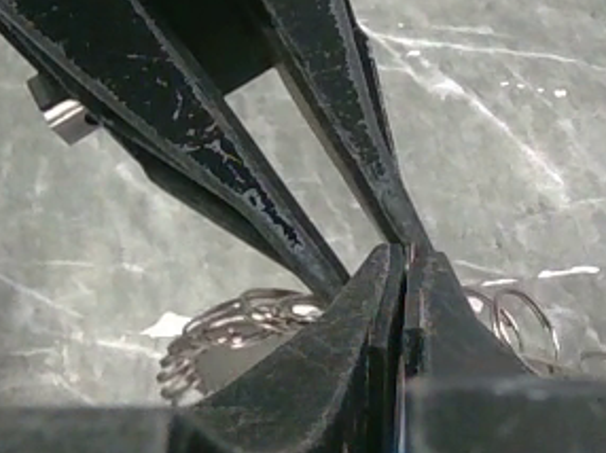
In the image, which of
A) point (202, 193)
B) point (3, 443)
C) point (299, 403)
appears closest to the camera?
point (3, 443)

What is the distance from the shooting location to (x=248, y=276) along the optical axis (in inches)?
15.98

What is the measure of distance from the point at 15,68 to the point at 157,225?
0.123 meters

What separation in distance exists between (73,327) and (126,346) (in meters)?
0.026

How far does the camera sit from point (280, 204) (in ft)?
0.529

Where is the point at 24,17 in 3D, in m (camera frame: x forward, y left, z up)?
(0.142, 0.045, 0.034)

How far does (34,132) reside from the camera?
446mm

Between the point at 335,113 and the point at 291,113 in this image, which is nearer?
the point at 335,113

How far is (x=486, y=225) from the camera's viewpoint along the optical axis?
407mm

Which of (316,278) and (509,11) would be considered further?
(509,11)

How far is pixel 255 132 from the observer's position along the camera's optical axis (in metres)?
0.437

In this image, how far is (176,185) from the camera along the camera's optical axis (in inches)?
7.81

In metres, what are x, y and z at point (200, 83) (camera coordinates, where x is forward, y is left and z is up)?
(0.154, 0.018, 0.026)

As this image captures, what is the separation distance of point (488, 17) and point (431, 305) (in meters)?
0.380

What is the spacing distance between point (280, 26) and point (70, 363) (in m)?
0.280

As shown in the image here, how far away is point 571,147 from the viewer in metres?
0.420

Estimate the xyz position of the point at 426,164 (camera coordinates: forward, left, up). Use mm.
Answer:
(423, -63, 32)

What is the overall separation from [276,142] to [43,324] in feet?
0.451

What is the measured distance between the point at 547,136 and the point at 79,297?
0.243 metres

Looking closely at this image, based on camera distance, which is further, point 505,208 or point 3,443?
point 505,208

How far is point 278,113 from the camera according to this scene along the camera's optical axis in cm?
44.0

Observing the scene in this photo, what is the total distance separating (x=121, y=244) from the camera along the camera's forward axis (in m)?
0.417

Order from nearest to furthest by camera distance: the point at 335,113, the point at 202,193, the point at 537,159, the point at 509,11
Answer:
the point at 335,113
the point at 202,193
the point at 537,159
the point at 509,11
